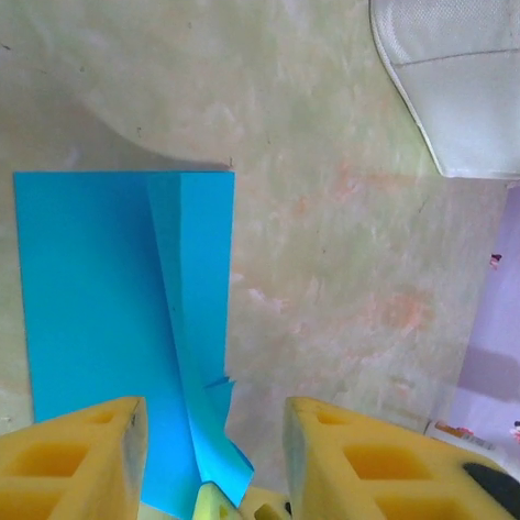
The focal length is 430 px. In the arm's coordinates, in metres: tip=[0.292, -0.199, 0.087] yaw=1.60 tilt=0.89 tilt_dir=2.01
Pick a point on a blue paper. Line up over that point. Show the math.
Blue paper: pixel (106, 339)
Going straight down, the gripper lands at: (50, 316)
Gap right in the picture ≈ 0.022 m
Gap up in the picture ≈ -0.015 m
Picture right, in the arm's axes = (cos(yaw), sin(yaw)) = (cos(1.60), sin(1.60)) = (-0.029, 1.000)
Picture up, in the arm's axes = (-sin(yaw), cos(yaw)) = (-1.000, -0.029)
Move = gap right × picture right + gap up × picture up = 0.022 × (-0.029, 1.000) + (-0.015) × (-1.000, -0.029) = (0.014, 0.022) m
New position = tip + move = (0.292, -0.199) + (0.014, 0.022) = (0.306, -0.177) m
Distance to move = √(0.014² + 0.022²) = 0.026 m
Lined up before the move (within 0.02 m)? 0.026 ≥ 0.02, so no
